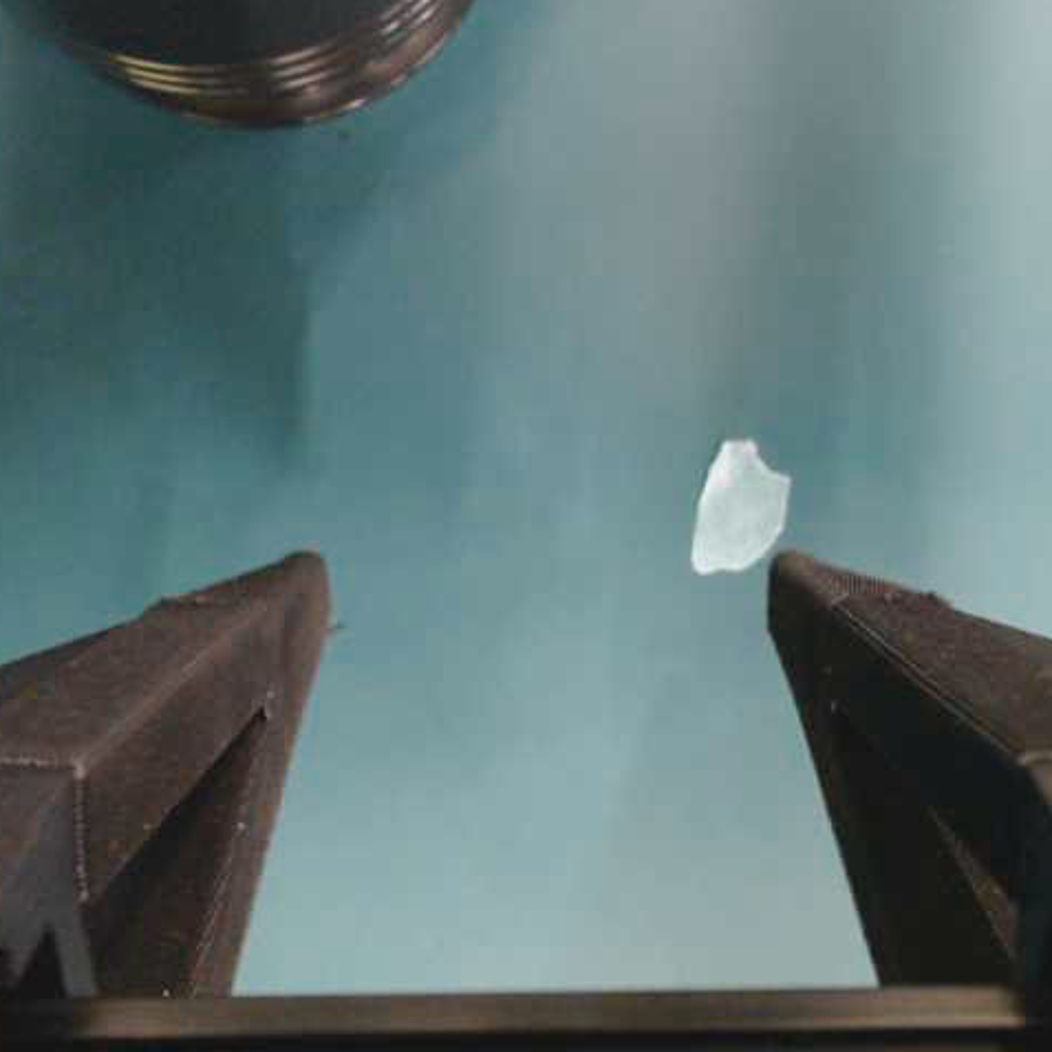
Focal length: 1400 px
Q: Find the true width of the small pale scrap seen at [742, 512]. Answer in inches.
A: About 0.5 inches.
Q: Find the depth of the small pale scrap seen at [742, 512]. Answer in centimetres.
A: 18.7 centimetres.
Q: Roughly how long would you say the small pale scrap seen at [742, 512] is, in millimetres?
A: It's about 17 millimetres long.
